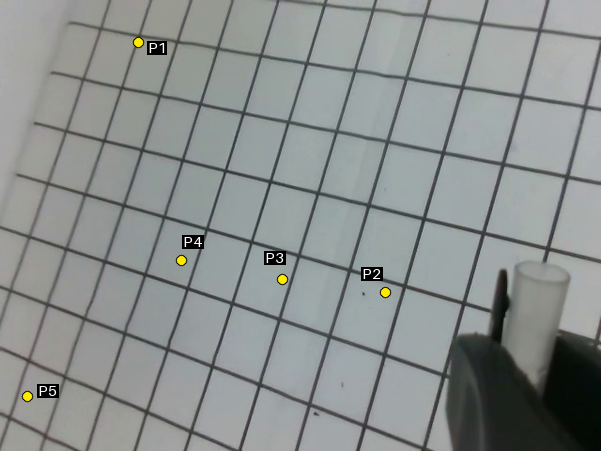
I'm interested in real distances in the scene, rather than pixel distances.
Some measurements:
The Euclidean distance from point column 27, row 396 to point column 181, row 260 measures 0.173 meters.
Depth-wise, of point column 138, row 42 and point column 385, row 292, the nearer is point column 385, row 292.
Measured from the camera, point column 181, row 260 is 0.452 meters away.
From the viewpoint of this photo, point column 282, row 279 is 0.422 meters away.
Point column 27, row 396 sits 0.471 meters from the camera.
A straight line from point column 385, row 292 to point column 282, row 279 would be 0.077 meters long.
